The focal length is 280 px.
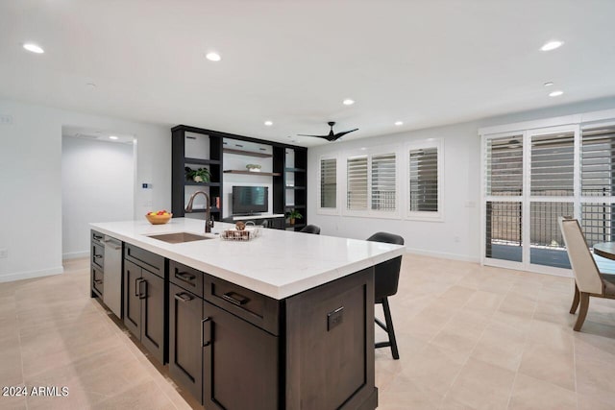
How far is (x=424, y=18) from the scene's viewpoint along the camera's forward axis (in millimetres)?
2150

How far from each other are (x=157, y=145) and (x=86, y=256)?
277cm

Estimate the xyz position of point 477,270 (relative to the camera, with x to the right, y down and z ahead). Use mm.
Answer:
(2769, 1067, 4625)

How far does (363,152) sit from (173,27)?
5.07 meters

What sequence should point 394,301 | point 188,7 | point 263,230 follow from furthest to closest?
point 394,301, point 263,230, point 188,7

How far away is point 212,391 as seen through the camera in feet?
4.69

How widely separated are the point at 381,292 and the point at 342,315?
69cm

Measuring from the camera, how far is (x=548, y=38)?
2428 mm

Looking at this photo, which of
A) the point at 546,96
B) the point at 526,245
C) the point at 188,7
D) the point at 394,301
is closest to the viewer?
the point at 188,7

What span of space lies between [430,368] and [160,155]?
554 cm

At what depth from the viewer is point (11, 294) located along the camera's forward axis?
11.5 ft

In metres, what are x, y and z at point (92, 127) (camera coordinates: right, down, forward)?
(-3.59, -1.30, 4.73)

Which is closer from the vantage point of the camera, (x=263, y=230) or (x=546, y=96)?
(x=263, y=230)

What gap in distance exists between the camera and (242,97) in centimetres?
389

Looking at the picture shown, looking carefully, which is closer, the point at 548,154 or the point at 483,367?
the point at 483,367

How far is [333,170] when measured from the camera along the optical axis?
7.43 m

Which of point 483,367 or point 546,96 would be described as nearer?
point 483,367

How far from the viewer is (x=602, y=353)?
2.18 m

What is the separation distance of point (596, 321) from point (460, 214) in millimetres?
2724

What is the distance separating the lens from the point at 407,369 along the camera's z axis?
6.60 feet

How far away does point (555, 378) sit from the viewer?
189 centimetres

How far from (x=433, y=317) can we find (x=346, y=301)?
1.88 m

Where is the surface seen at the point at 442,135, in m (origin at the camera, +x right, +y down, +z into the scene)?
(2.62, -1.34, 5.50)
